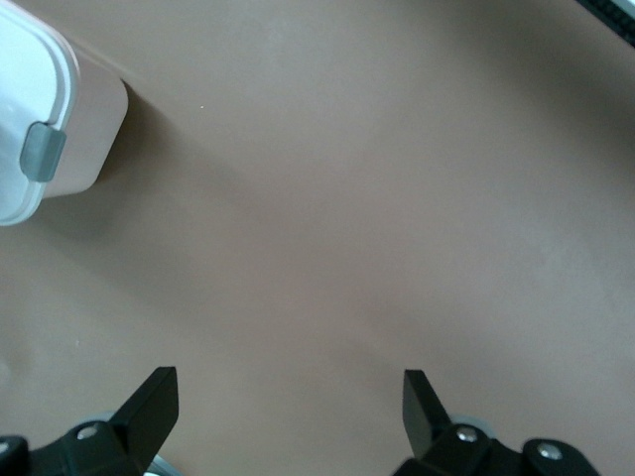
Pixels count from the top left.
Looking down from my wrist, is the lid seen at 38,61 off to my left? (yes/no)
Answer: yes
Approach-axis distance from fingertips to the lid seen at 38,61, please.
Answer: Approx. 26.8 centimetres.
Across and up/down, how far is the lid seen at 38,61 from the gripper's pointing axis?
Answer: 28.5 centimetres left; 21.8 centimetres up.
